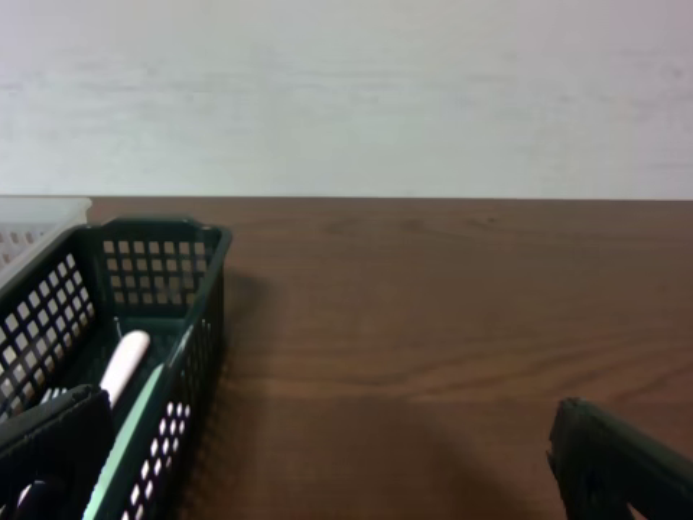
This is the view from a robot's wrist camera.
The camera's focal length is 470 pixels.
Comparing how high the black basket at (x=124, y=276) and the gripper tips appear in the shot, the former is higher.
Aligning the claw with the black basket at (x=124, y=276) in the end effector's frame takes 6 inches left and 4 inches down.
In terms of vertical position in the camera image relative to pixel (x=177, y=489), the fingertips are further up.
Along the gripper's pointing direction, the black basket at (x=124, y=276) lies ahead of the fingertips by 10 inches.
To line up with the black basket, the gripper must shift left.
